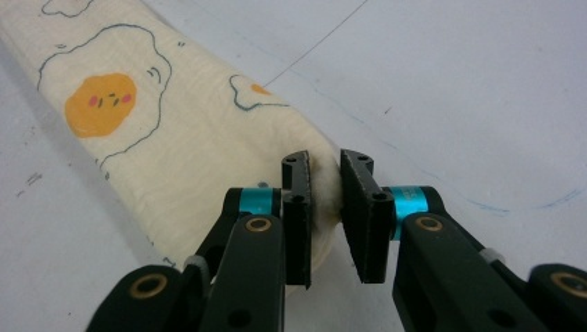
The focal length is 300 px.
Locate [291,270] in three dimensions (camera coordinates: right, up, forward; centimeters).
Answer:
(0.0, -2.7, 7.6)

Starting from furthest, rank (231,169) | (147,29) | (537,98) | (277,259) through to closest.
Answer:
(147,29) → (537,98) → (231,169) → (277,259)

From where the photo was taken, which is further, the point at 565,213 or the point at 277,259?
the point at 565,213

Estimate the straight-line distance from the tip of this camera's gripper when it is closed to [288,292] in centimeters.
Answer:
4.3

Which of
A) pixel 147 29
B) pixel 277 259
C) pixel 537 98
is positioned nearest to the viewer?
pixel 277 259

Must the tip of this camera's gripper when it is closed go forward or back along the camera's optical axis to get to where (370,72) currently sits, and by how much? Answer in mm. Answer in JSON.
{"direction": "forward", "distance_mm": 36}

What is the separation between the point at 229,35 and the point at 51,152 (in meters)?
0.119

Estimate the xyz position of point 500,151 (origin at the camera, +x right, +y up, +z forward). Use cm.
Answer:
(8.5, 0.6, 12.2)

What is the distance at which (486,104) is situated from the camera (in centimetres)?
13.1

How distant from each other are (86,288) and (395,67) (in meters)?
0.174

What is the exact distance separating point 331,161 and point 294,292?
53 millimetres

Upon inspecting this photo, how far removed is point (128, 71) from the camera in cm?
14.2

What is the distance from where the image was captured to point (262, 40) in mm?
170

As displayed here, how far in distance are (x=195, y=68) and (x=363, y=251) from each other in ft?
0.337

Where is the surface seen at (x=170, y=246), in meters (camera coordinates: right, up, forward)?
(-0.039, -0.026, 0.095)

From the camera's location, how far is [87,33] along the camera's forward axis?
0.157 metres

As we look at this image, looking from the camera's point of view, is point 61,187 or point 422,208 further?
point 61,187

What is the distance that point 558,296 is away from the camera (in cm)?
4.9

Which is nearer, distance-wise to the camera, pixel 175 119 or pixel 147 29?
pixel 175 119

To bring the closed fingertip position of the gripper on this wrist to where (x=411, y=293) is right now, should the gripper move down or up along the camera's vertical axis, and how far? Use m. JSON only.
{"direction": "down", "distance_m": 0.021}

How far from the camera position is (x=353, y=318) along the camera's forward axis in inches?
4.25

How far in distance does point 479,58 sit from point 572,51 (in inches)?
1.48

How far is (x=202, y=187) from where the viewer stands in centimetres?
10.4

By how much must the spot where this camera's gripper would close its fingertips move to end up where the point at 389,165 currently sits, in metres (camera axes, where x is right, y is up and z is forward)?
(0.032, 0.007, 0.016)

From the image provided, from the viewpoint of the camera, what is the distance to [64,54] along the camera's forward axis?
0.499 ft

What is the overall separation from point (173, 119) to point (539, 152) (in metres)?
0.147

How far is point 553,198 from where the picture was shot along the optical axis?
4.41 inches
